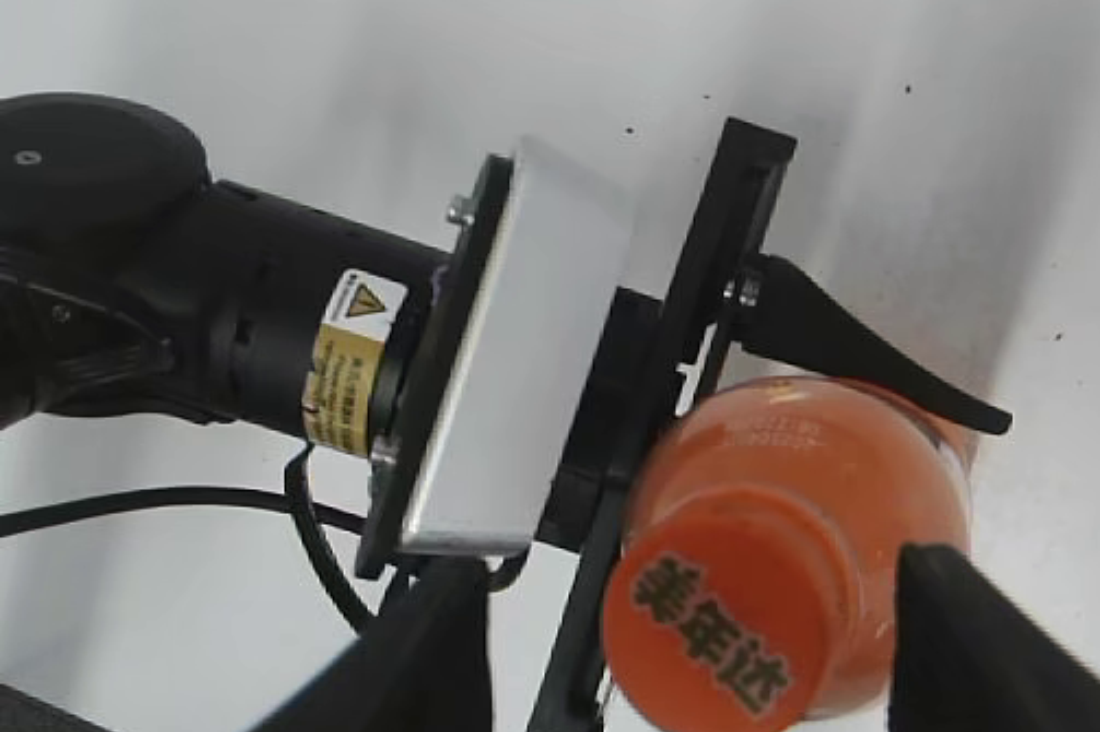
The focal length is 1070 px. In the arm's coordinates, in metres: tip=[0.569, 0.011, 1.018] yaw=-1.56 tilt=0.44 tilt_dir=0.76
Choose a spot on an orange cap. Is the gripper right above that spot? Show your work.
Orange cap: pixel (727, 599)
Spot straight below the gripper: (711, 614)
Gap right in the image ≈ 0.002 m
Gap up in the image ≈ 0.002 m
Image right, in the arm's axes = (cos(yaw), sin(yaw)) = (cos(-1.56), sin(-1.56)) = (0.011, -1.000)
Image up, in the arm's axes = (-sin(yaw), cos(yaw)) = (1.000, 0.011)
Move = gap right × image right + gap up × image up = 0.002 × (0.011, -1.000) + 0.002 × (1.000, 0.011) = (0.002, -0.002) m
Target = tip + move = (0.569, 0.011) + (0.002, -0.002) = (0.571, 0.009) m
Distance to move = √(0.002² + (-0.002)²) = 0.003 m
Lined up (within 0.02 m)? 0.003 < 0.02, so yes
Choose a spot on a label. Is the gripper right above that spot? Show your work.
Label: pixel (366, 302)
Spot straight below the gripper: (711, 614)
Gap right in the image ≈ -0.108 m
Gap up in the image ≈ 0.035 m
Image right, in the arm's axes = (cos(yaw), sin(yaw)) = (cos(-1.56), sin(-1.56)) = (0.011, -1.000)
Image up, in the arm's axes = (-sin(yaw), cos(yaw)) = (1.000, 0.011)
Move = gap right × image right + gap up × image up = -0.108 × (0.011, -1.000) + 0.035 × (1.000, 0.011) = (0.034, 0.108) m
Target = tip + move = (0.569, 0.011) + (0.034, 0.108) = (0.603, 0.119) m
Distance to move = √(0.034² + 0.108²) = 0.113 m
Lined up (within 0.02 m)? 0.113 ≥ 0.02, so no
